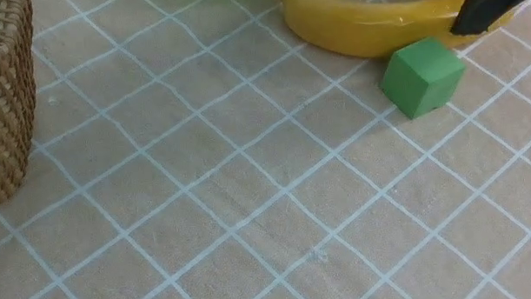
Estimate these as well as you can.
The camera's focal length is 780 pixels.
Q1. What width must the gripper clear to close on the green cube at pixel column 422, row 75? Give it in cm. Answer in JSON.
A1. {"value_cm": 5.0}

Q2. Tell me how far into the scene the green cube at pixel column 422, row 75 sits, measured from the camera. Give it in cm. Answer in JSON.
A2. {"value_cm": 52.0}

